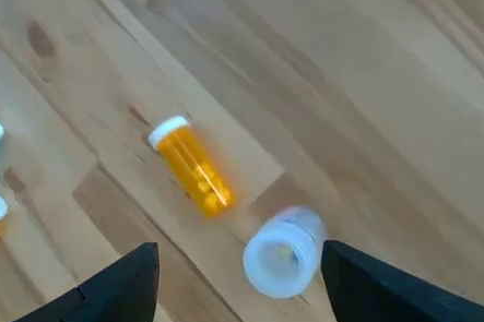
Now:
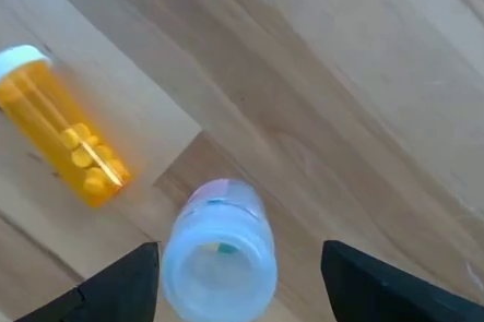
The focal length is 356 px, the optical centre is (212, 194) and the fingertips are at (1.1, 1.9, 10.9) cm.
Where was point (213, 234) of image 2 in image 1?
[275, 239]
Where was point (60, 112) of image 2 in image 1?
[193, 156]
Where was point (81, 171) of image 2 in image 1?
[203, 195]
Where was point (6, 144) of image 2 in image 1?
[158, 174]
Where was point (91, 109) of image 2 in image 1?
[212, 154]
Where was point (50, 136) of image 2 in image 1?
[186, 171]
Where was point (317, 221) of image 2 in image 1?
[366, 242]
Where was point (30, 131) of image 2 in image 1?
[174, 167]
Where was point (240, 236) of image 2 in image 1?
[294, 239]
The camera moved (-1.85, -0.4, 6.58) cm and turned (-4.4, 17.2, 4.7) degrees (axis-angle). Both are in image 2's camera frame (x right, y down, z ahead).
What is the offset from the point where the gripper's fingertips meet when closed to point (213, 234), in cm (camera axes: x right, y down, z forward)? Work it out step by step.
Match in image 1: (275, 239)
Lens distortion: small
Without the rotation = (275, 239) rotated by (4.4, -17.2, -4.7) degrees = (170, 210)
Parallax in x = 170 − 213 = -43 px
Pixels from centre = 170 − 212 = -42 px
Depth = (focal length × move right − pixels from centre × move ahead) ÷ parallax = (356 × (-1.85) − (-42) × 6.58) ÷ (-43) = (-658.6 − (-276.36)) ÷ (-43) = -382.24 ÷ (-43) = 8.9 cm
Right of the camera = (x − centre x) × depth ÷ focal length = (213 − 212) × 8.9 ÷ 356 = 0.0 cm
Down from the camera = (y − centre y) × depth ÷ focal length = (234 − 194) × 8.9 ÷ 356 = 1.0 cm
From the fingertips = (right, down, depth) − fingertips = (0.0, 1.0, 8.9) − (1.1, 1.9, 10.9) = (-1.1, -0.9, -2.0) cm
Is that point where the fingertips would close? maybe
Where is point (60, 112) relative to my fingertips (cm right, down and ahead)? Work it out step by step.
Match in image 1: (193, 156)
Lens distortion: small
Without the rotation = (193, 156) rotated by (4.4, -17.2, -4.7) degrees = (75, 131)
Parallax in y = 131 − 112 = 19 px
Pixels from centre = 131 − 194 = -63 px
Depth = (focal length × move down − pixels from centre × move ahead) ÷ parallax = (356 × (-0.4) − (-63) × 6.58) ÷ 19 = (-142.4 − (-414.54)) ÷ 19 = 272.14 ÷ 19 = 14.3 cm
Right of the camera = (x − centre x) × depth ÷ focal length = (60 − 212) × 14.3 ÷ 356 = -6.1 cm
Down from the camera = (y − centre y) × depth ÷ focal length = (112 − 194) × 14.3 ÷ 356 = -3.3 cm
From the fingertips = (right, down, depth) − fingertips = (-6.1, -3.3, 14.3) − (1.1, 1.9, 10.9) = (-7.2, -5.2, 3.4) cm
Is that point where the fingertips would close? no
